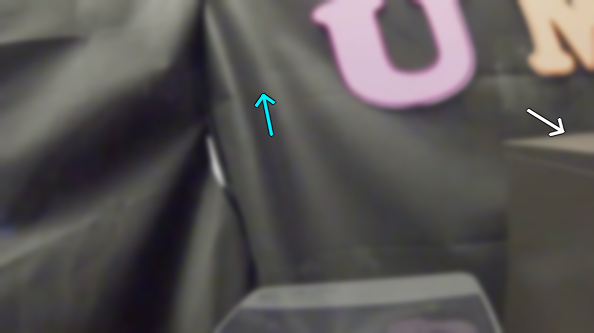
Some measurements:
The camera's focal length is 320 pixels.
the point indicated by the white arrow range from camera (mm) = 270
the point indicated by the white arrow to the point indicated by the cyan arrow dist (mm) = 353
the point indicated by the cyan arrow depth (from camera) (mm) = 377
